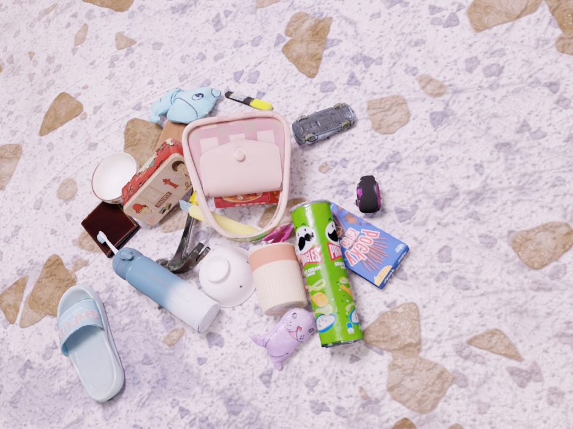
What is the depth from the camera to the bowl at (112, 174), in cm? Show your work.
Edges: (125, 152), (101, 200)
Physical size across the line of sight ≈ 11.6 cm
Size in pixels = √((125 - 101)² + (200 - 152)²) = 54 px
Focal length ≈ 560 px
Depth = focal length · physical size / size in pixels = 560 · 11.6 / 54 = 120.3 cm
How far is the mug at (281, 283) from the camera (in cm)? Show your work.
Edges: (264, 245), (282, 314)
Physical size across the line of sight ≈ 12.4 cm
Size in pixels = √((282 - 264)² + (314 - 245)²) = 71 px
Depth = focal length · physical size / size in pixels = 560 · 12.4 / 71 = 97.8 cm
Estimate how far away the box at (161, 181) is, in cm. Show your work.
Edges: (182, 148), (124, 212)
Physical size across the line of sight ≈ 17.3 cm
Size in pixels = √((182 - 124)² + (212 - 148)²) = 86 px
Depth = focal length · physical size / size in pixels = 560 · 17.3 / 86 = 112.7 cm
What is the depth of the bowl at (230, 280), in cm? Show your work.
Edges: (226, 245), (226, 308)
Physical size across the line of sight ≈ 11.4 cm
Size in pixels = 308 - 245 = 63 px
Depth = focal length · physical size / size in pixels = 560 · 11.4 / 63 = 101.3 cm
